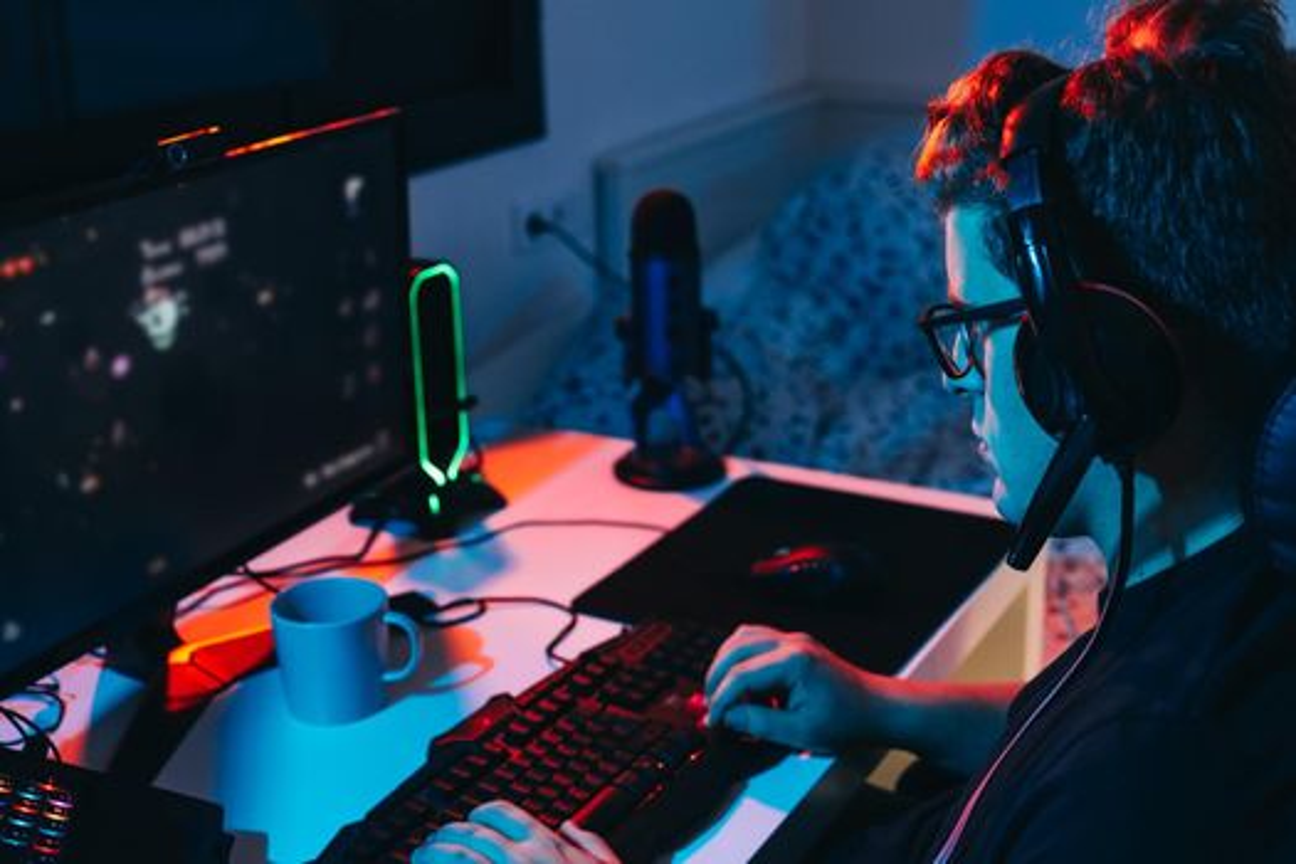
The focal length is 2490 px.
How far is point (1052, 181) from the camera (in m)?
1.382
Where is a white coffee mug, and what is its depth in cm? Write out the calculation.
Location: (336, 648)
Opposite edges: (334, 578), (341, 722)
Apparent size = sqrt((341 - 334)^2 + (722 - 578)^2) = 144 px
Physical size: about 9.7 cm
Depth = focal length * physical size / apparent size = 2490 * 9.7 / 144 = 167.7 cm
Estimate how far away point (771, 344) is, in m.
2.833
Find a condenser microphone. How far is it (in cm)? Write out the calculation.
Location: (665, 346)
Opposite edges: (662, 191), (667, 487)
Apparent size = sqrt((667 - 662)^2 + (487 - 191)^2) = 296 px
Physical size: about 25.3 cm
Depth = focal length * physical size / apparent size = 2490 * 25.3 / 296 = 212.8 cm
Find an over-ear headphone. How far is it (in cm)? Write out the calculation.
Location: (1075, 329)
Opposite edges: (1030, 561), (1035, 92)
Apparent size = sqrt((1035 - 1030)^2 + (561 - 92)^2) = 469 px
Physical size: about 26.0 cm
Depth = focal length * physical size / apparent size = 2490 * 26.0 / 469 = 138.0 cm
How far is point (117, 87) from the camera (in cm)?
208.8
